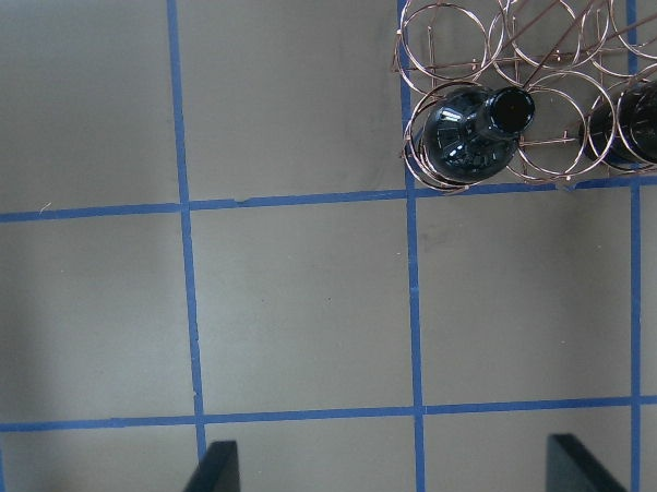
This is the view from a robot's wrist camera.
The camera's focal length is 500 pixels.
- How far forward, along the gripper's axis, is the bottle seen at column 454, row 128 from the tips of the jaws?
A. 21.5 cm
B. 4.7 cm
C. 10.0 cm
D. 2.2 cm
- A
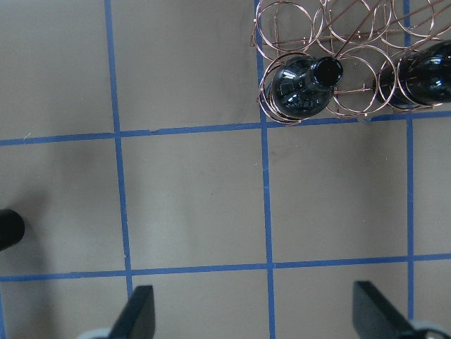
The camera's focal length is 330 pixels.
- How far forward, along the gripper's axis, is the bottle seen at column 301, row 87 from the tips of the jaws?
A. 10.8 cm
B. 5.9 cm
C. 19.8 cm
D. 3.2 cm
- C
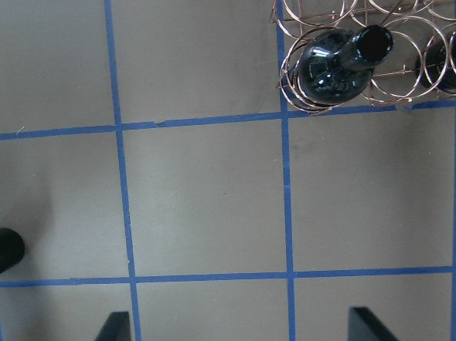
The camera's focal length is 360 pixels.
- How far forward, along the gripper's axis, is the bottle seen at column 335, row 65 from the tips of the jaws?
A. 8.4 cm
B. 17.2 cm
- B
